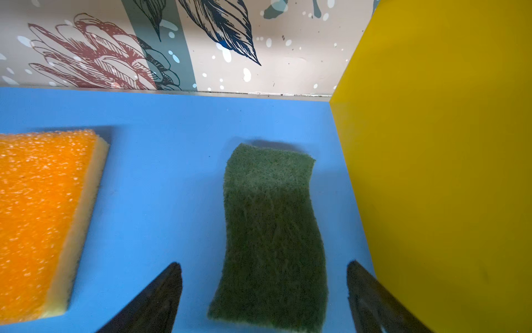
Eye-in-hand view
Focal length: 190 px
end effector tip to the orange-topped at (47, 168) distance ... 16cm
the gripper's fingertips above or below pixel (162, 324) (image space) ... Above
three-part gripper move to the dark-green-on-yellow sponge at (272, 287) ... Right by 0cm, down by 2cm and forward by 1cm
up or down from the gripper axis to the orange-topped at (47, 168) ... Up
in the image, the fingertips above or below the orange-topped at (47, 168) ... Below
